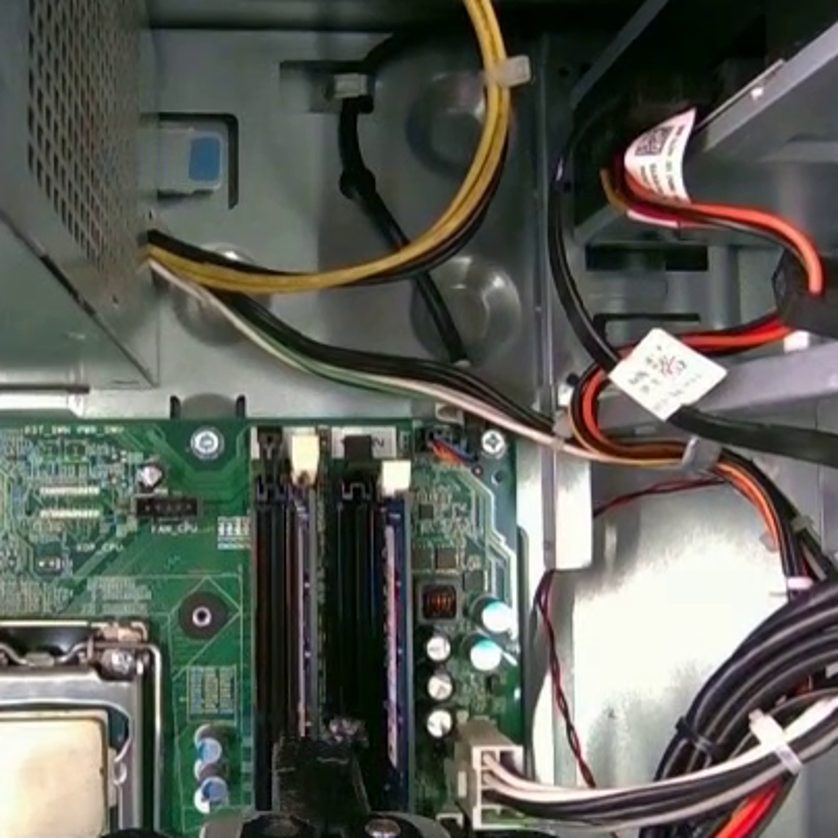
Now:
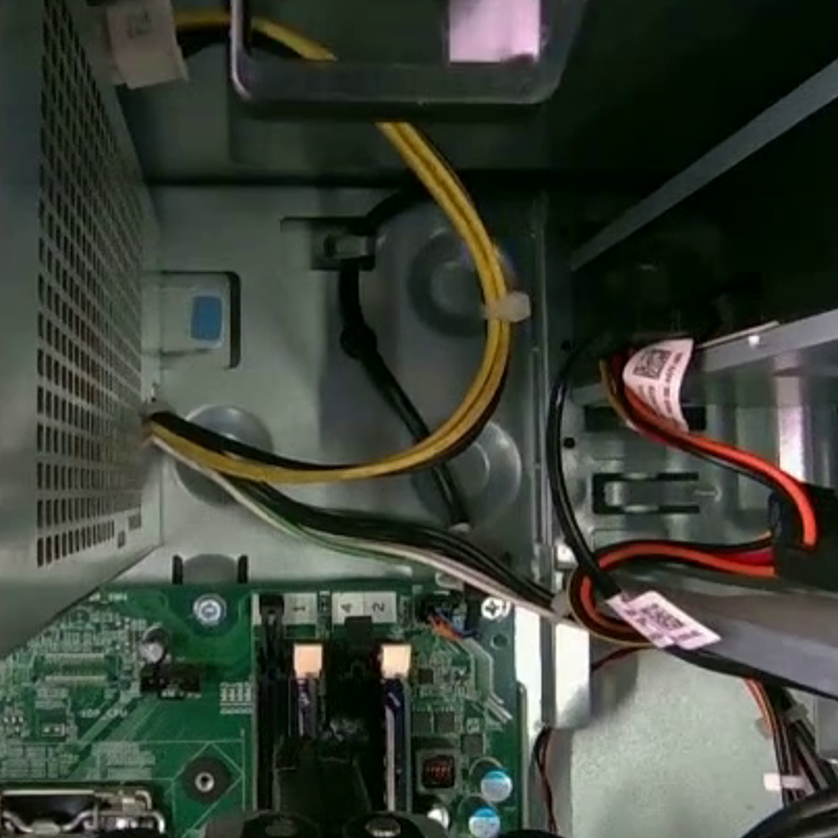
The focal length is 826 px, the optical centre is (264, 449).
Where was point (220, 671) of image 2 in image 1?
[218, 505]
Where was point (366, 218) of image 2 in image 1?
[364, 61]
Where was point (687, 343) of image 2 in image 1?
[689, 115]
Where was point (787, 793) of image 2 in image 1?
[792, 592]
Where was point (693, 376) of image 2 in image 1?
[695, 159]
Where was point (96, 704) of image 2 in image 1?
[91, 538]
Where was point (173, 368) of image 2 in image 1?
[170, 209]
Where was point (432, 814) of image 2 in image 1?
[433, 644]
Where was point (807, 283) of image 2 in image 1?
[814, 5]
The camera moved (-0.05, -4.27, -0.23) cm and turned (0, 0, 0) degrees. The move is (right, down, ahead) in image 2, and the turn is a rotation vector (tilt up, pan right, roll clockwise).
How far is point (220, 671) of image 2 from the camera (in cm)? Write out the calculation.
In image 1: (218, 505)
Lens distortion: small
Corrected for the turn = (218, 505) rotated by (0, 0, 0) degrees = (218, 505)
Parallax in y = 505 − 671 = -166 px
Pixels from centre = 505 − 449 = 56 px
Depth = (focal length × move down − pixels from centre × move ahead) ÷ parallax = (826 × (-4.27) − 56 × (-0.23)) ÷ (-166) = (-3527.02 − (-12.88)) ÷ (-166) = -3514.14 ÷ (-166) = 21.2 cm
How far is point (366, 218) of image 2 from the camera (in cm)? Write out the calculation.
In image 1: (364, 61)
Lens distortion: small
Corrected for the turn = (364, 61) rotated by (0, 0, 0) degrees = (364, 61)
Parallax in y = 61 − 218 = -157 px
Pixels from centre = 61 − 449 = -388 px
Depth = (focal length × move down − pixels from centre × move ahead) ÷ parallax = (826 × (-4.27) − (-388) × (-0.23)) ÷ (-157) = (-3527.02 − 89.24) ÷ (-157) = -3616.26 ÷ (-157) = 23.0 cm
